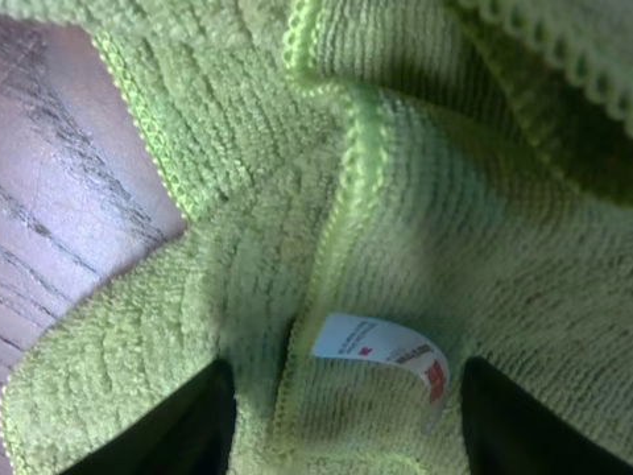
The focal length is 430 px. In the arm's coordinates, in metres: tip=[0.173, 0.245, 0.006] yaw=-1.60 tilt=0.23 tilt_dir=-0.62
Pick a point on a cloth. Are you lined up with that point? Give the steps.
Cloth: at (466, 169)
Going straight down, the gripper lands at: (342, 392)
Gap right in the image ≈ 0.019 m
Gap up in the image ≈ 0.050 m
Image right, in the arm's axes = (cos(yaw), sin(yaw)) = (cos(-1.60), sin(-1.60)) = (-0.029, -1.000)
Image up, in the arm's axes = (-sin(yaw), cos(yaw)) = (1.000, -0.029)
Move = gap right × image right + gap up × image up = 0.019 × (-0.029, -1.000) + 0.050 × (1.000, -0.029) = (0.049, -0.020) m
Goal = tip + move = (0.173, 0.245) + (0.049, -0.020) = (0.222, 0.225) m
Distance to move = √(0.049² + (-0.020)²) = 0.053 m
Lined up (within 0.02 m)? 0.053 ≥ 0.02, so no
